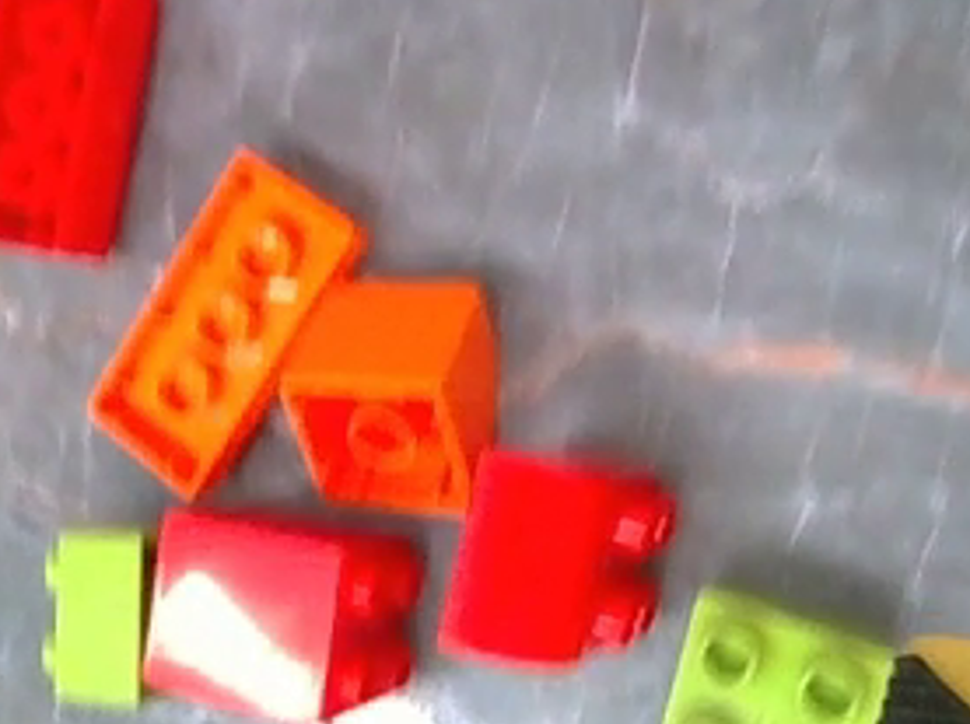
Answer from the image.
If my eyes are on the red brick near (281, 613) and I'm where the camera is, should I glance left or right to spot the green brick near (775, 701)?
right
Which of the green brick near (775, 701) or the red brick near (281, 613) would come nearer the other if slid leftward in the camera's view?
the green brick
